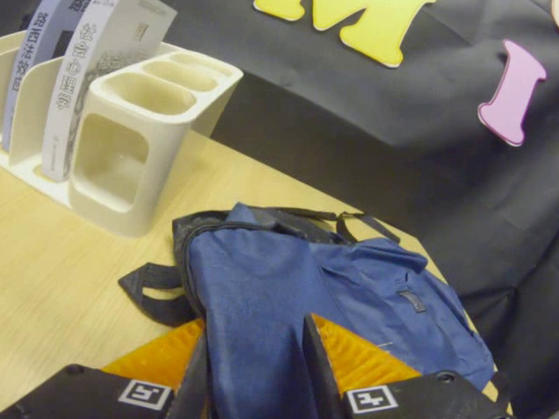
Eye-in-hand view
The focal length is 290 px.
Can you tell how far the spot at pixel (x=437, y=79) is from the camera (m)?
0.497 meters

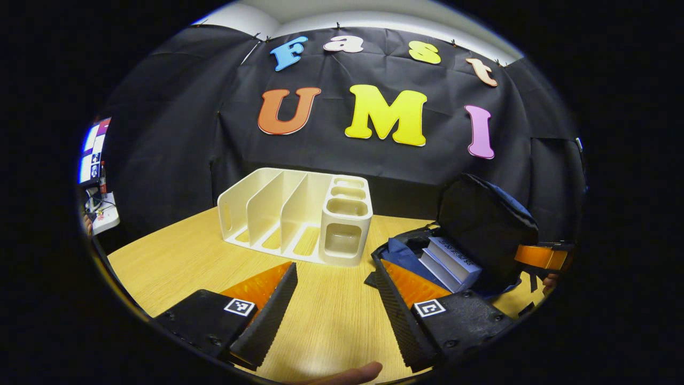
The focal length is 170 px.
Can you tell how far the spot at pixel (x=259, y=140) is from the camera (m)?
0.685 meters

